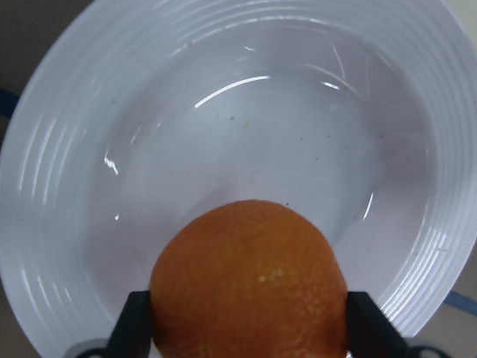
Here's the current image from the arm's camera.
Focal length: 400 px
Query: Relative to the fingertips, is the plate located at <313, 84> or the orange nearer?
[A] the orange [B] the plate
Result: A
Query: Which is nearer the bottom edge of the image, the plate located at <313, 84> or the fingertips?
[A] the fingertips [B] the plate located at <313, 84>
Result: A
